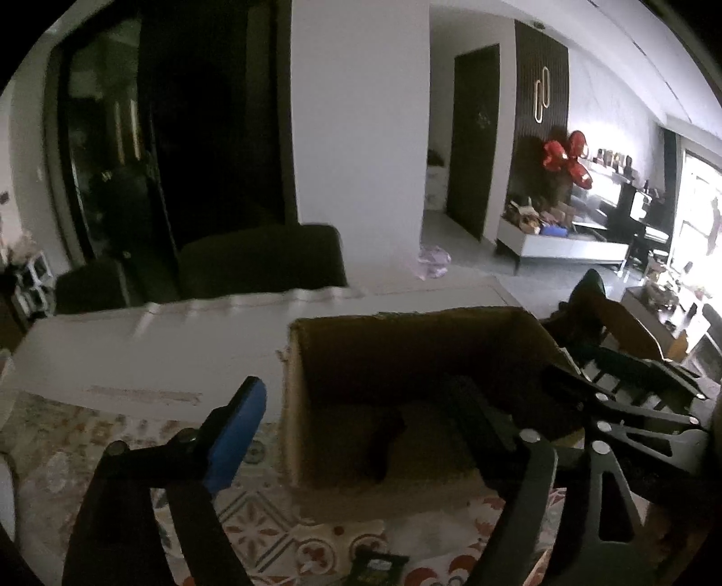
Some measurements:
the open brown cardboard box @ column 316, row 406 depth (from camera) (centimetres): 31.3
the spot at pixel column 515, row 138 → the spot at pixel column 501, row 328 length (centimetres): 234.0
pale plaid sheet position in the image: not in the image
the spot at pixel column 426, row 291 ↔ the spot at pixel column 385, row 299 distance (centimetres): 9.1
